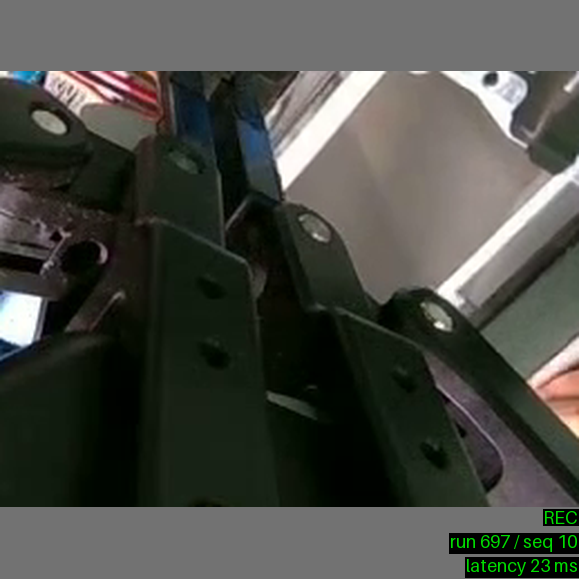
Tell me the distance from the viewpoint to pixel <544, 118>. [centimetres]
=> Looks like 16.7 cm.
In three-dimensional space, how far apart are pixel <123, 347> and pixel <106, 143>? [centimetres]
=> 4.3 cm or so.
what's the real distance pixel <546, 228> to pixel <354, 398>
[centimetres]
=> They're about 9.7 cm apart.
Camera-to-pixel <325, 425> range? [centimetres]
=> Maybe 9.8 cm.
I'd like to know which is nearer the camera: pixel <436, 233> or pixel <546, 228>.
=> Pixel <546, 228>, I think.
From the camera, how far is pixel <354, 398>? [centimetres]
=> Close to 9.6 cm.
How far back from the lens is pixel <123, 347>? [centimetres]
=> The depth is 8.9 cm.
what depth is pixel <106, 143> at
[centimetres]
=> It's about 12.1 cm away.
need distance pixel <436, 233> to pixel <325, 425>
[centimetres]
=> They're about 13.6 cm apart.
